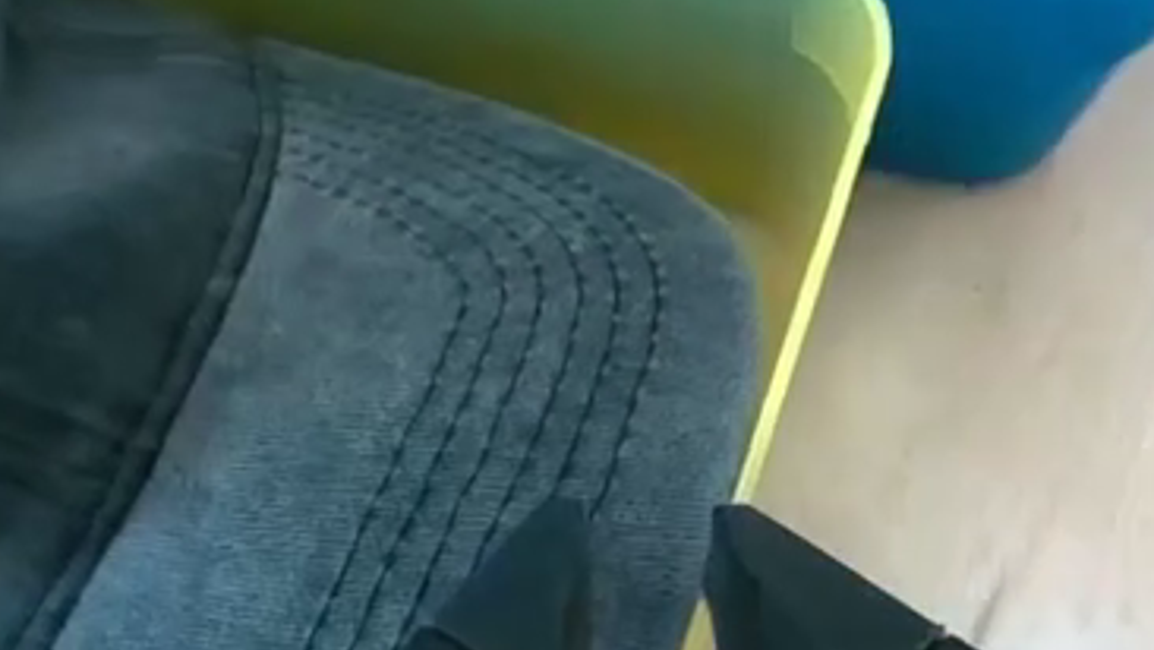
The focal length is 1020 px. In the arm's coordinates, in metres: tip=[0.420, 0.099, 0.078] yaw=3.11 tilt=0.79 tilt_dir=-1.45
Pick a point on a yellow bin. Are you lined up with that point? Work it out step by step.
Yellow bin: pixel (594, 26)
Where the gripper would land, going straight down: (674, 581)
Offset right in the image ≈ -0.008 m
Offset up in the image ≈ 0.085 m
Image right, in the arm's axes = (cos(yaw), sin(yaw)) = (cos(3.11), sin(3.11)) = (-1.000, 0.032)
Image up, in the arm's axes = (-sin(yaw), cos(yaw)) = (-0.032, -1.000)
Move = offset right * image right + offset up * image up = -0.008 * (-1.000, 0.032) + 0.085 * (-0.032, -1.000) = (0.005, -0.085) m
Target = tip + move = (0.420, 0.099) + (0.005, -0.085) = (0.425, 0.014) m
Distance to move = sqrt(0.005^2 + (-0.085)^2) = 0.085 m
Lined up (within 0.02 m)? 0.085 >= 0.02, so no
